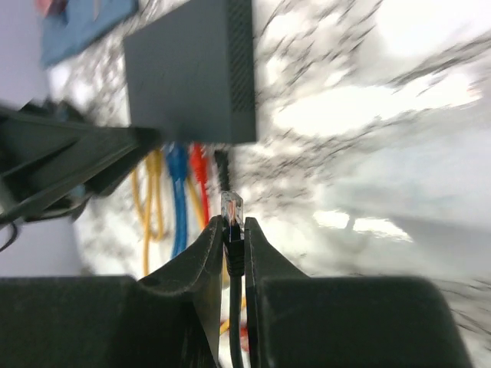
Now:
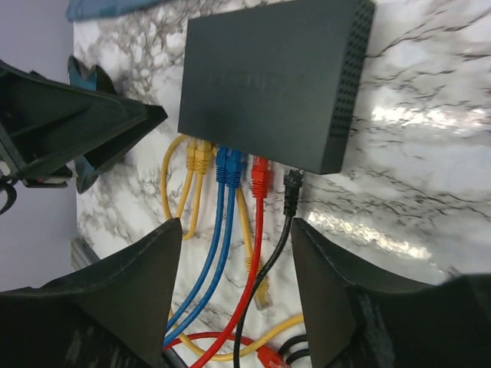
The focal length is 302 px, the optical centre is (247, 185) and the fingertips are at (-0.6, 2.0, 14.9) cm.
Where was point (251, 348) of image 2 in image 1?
[222, 326]
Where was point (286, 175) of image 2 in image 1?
[213, 155]
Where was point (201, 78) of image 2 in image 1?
[139, 86]
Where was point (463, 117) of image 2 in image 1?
[328, 69]
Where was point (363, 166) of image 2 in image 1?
[271, 133]
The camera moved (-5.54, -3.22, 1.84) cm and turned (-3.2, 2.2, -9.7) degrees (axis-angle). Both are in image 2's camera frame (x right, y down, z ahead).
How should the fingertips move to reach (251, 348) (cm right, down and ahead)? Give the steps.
In image 1: (222, 326)
Lens distortion: small
With the camera's turn undone = (222, 326) rotated by (3.2, -2.2, 9.7) degrees = (189, 300)
Shift in x = 189 - 251 = -62 px
Pixels from centre = 189 - 247 = -58 px
Depth = (focal length * move right - pixels from centre * move ahead) / shift = (302 * (-5.54) - (-58) * 1.84) / (-62) = (-1673.08 - (-106.72)) / (-62) = -1566.36 / (-62) = 25.3 cm
Right of the camera = (x - centre x) * depth / focal length = (251 - 247) * 25.3 / 302 = 0.3 cm
Down from the camera = (y - centre y) * depth / focal length = (348 - 185) * 25.3 / 302 = 13.7 cm
Offset = (right, down, depth) - fingertips = (0.3, 13.7, 25.3) - (-0.6, 2.0, 14.9) = (0.9, 11.7, 10.4) cm
Between the fingers? no
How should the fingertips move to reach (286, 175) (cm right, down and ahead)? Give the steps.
In image 1: (213, 155)
Lens distortion: small
With the camera's turn undone = (213, 155) rotated by (3.2, -2.2, 9.7) degrees = (208, 131)
Shift in x = 208 - 286 = -78 px
Pixels from centre = 208 - 247 = -39 px
Depth = (focal length * move right - pixels from centre * move ahead) / shift = (302 * (-5.54) - (-39) * 1.84) / (-78) = (-1673.08 - (-71.76)) / (-78) = -1601.32 / (-78) = 20.5 cm
Right of the camera = (x - centre x) * depth / focal length = (286 - 247) * 20.5 / 302 = 2.6 cm
Down from the camera = (y - centre y) * depth / focal length = (175 - 185) * 20.5 / 302 = -0.7 cm
Offset = (right, down, depth) - fingertips = (2.6, -0.7, 20.5) - (-0.6, 2.0, 14.9) = (3.2, -2.7, 5.6) cm
Between the fingers? no
